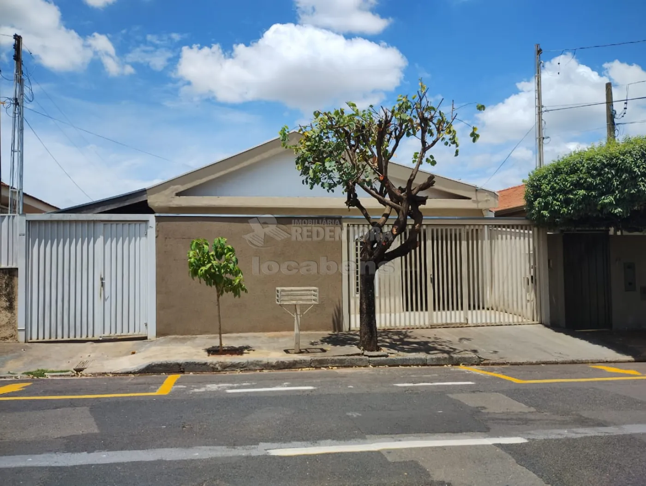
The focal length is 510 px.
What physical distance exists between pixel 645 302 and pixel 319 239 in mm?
8427

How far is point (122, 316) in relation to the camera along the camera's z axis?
10.6 m

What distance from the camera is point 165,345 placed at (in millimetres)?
10047

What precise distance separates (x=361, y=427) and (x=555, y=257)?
919 cm

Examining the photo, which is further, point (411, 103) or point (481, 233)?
point (481, 233)

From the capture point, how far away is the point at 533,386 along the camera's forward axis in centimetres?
749

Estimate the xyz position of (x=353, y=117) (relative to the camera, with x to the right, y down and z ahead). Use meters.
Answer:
(0.57, -2.37, 9.63)

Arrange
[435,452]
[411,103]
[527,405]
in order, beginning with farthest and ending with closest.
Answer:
[411,103] → [527,405] → [435,452]

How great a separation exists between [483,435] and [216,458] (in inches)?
104

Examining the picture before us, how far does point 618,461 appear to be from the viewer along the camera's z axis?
176 inches

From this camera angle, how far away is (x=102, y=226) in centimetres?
1059

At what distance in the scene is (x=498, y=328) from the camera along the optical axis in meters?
12.2

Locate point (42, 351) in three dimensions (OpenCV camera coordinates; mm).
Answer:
(-5268, 2026, 9586)

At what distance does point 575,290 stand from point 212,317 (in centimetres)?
890

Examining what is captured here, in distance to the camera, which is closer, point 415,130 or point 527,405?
point 527,405

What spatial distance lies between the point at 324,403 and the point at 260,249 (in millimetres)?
5614

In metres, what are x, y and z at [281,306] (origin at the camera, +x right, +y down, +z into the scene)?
(-0.92, 1.41, 11.31)

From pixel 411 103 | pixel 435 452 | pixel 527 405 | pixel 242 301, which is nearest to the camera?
pixel 435 452

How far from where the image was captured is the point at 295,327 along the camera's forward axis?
10148 millimetres

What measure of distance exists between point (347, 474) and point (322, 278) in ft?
24.8

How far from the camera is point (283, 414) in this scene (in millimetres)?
5805

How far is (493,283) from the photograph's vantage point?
12484mm

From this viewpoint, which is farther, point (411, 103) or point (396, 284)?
point (396, 284)
